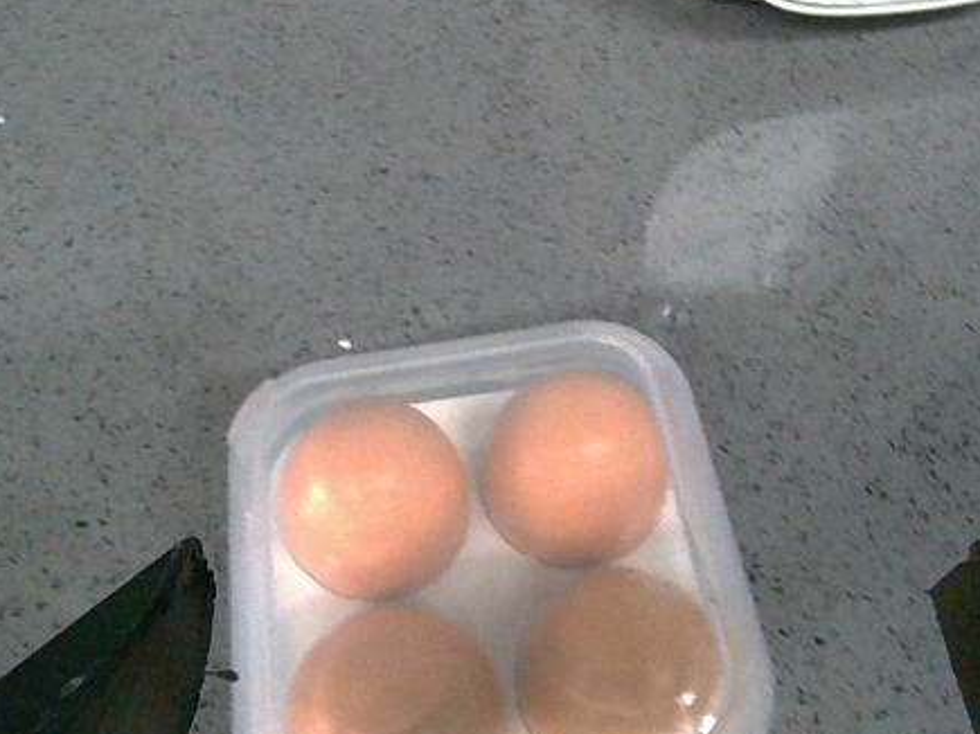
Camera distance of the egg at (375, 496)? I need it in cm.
I'd say 17.9 cm.
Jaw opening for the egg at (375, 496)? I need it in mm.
It's about 39 mm across.
